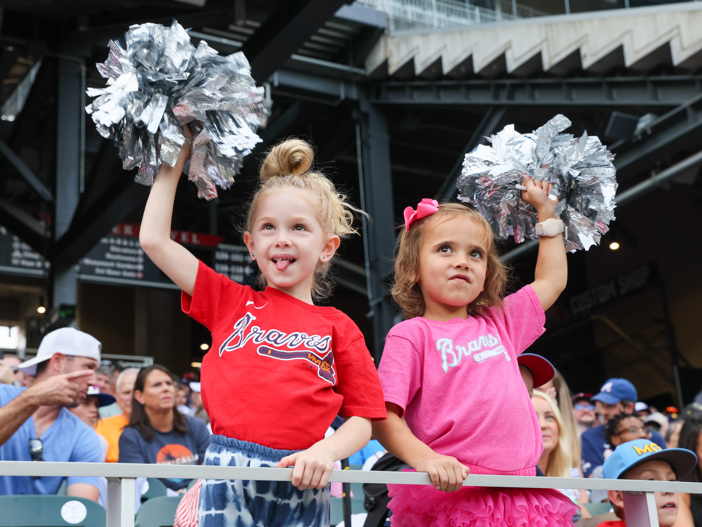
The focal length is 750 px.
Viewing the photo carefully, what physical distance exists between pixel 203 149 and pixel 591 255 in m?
15.8

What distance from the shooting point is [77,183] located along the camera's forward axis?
337 inches

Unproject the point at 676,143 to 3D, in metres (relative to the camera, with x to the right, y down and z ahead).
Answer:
(3.27, -1.20, 7.49)

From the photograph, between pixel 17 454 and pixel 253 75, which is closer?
pixel 17 454

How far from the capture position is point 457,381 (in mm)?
1855

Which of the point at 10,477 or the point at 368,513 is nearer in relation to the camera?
the point at 368,513

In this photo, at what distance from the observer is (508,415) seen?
5.97 ft

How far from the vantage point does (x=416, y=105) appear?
31.9 feet

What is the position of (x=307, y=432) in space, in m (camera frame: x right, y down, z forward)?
(-0.09, 0.37, 1.64)

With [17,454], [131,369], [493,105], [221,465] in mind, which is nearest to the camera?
[221,465]

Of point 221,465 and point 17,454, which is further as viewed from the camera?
point 17,454

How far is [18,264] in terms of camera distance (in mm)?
10945

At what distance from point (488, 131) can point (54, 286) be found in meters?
5.32

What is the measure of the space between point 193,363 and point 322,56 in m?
12.0

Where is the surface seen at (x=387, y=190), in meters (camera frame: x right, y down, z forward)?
(0.47, -0.95, 9.68)

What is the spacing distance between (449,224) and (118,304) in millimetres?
20139

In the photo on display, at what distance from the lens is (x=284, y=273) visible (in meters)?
1.81

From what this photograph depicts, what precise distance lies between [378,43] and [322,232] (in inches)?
327

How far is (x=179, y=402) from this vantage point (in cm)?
589

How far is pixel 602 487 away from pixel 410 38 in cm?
843

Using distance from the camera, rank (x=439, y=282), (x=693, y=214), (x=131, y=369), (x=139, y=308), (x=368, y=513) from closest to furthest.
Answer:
(x=439, y=282), (x=368, y=513), (x=131, y=369), (x=693, y=214), (x=139, y=308)

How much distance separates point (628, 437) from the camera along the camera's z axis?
4.77 m

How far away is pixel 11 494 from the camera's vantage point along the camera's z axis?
9.83 feet
